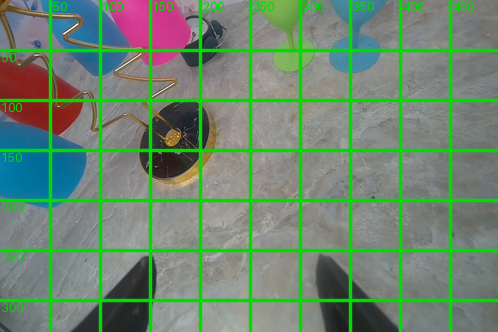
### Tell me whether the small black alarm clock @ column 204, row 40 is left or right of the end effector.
left

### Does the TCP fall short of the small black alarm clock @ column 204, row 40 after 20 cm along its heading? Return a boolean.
true

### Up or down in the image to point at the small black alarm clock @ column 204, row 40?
up

